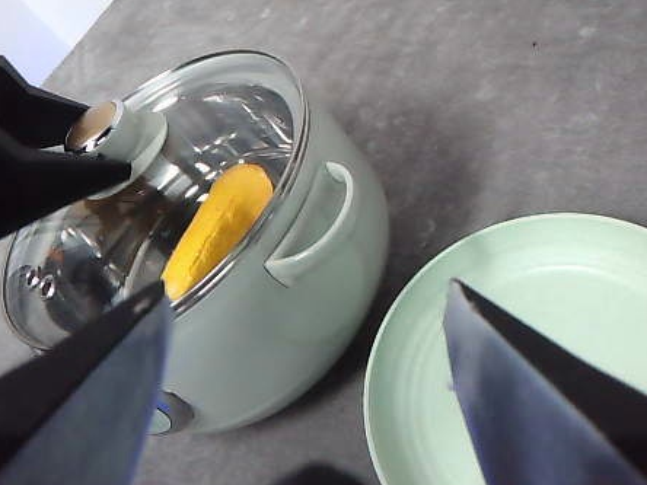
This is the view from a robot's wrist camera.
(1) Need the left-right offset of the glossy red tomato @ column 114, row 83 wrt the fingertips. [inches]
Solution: No glossy red tomato in view, so I can't say.
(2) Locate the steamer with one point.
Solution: column 312, row 289
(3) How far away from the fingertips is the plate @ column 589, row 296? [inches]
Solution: 11.2 inches
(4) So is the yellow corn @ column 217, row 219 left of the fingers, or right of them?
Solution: left
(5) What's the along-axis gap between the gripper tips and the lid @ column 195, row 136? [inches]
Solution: 14.6 inches
